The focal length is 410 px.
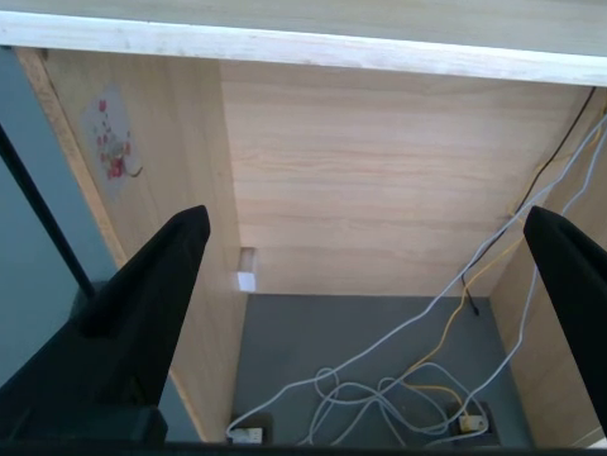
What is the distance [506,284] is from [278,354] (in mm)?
649

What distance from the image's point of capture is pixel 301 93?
796mm

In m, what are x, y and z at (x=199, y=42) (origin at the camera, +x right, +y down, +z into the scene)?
(-0.052, -0.093, 0.224)

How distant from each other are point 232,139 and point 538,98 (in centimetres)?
59.7

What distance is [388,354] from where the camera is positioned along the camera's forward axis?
112.9 centimetres

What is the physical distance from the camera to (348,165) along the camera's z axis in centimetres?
91.2

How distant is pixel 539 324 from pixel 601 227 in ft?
1.005

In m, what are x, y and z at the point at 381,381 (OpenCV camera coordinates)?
(0.202, 0.398, 1.082)

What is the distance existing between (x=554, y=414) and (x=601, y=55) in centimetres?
97.6

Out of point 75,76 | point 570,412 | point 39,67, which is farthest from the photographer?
point 570,412

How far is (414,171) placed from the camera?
92.0 centimetres

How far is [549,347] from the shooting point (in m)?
0.954

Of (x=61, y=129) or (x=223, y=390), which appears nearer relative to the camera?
(x=61, y=129)

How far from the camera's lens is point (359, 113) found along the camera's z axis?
0.824m

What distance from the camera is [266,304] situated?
3.986ft

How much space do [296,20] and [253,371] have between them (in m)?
0.993

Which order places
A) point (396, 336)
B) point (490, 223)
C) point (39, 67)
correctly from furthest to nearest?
point (396, 336)
point (490, 223)
point (39, 67)

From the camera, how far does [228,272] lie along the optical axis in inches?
36.58

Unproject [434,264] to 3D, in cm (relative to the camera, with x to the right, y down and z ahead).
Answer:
(36.0, 10.2, 114.6)

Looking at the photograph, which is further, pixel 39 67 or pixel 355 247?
pixel 355 247

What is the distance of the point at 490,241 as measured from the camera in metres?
1.066

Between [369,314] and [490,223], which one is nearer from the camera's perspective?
[490,223]

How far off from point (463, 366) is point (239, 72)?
2.966 feet
